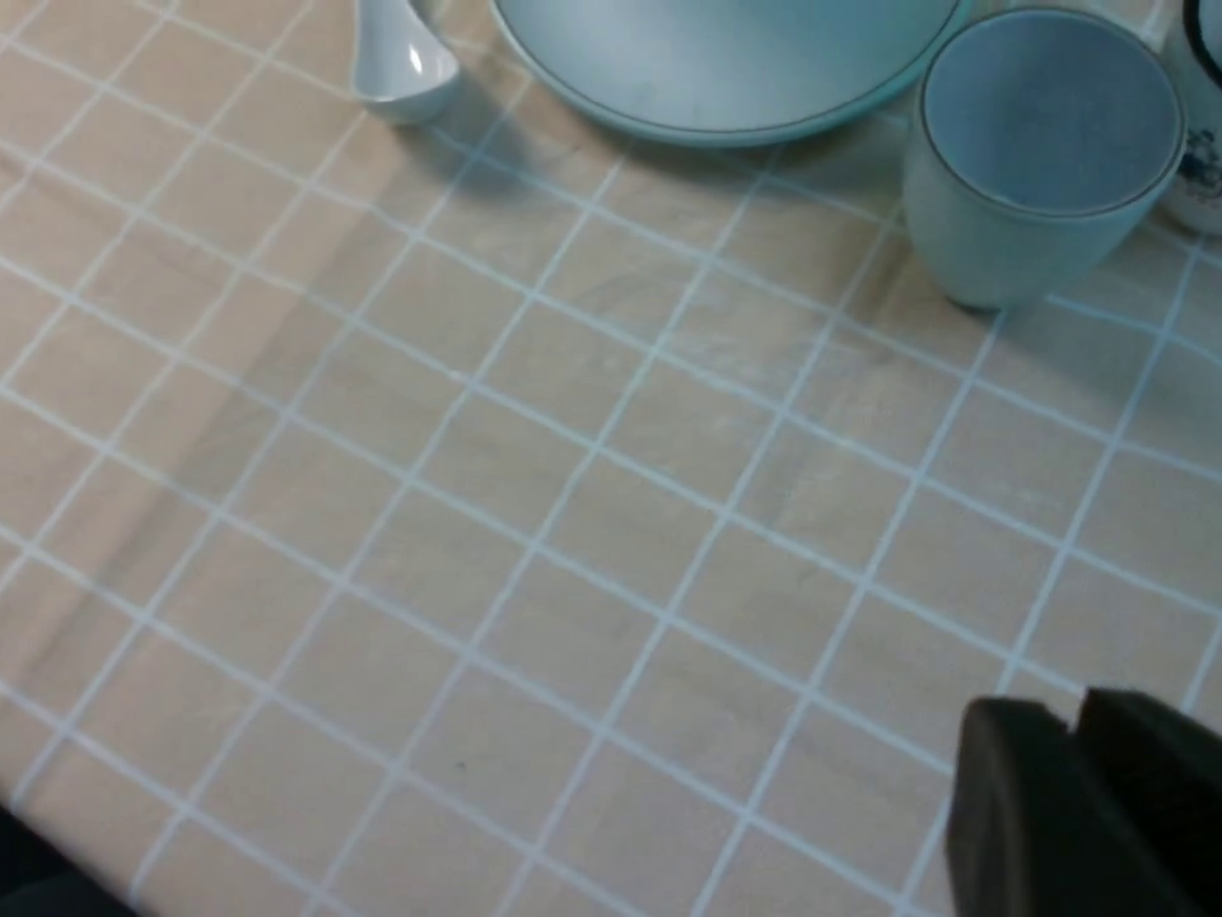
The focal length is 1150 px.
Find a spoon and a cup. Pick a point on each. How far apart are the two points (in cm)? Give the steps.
Spoon: pixel (404, 71), depth ≈ 43.0 cm
Cup: pixel (1044, 154), depth ≈ 35.7 cm
Offset across the image ≈ 21.8 cm
Depth offset = 43.0 − 35.7 = 7.3 cm
Total distance = √(offset across the image² + depth offset²) = √(21.8² + 7.3²) = 23.0 cm
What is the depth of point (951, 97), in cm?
34.0
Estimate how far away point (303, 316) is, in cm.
39.9
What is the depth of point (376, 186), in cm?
41.7
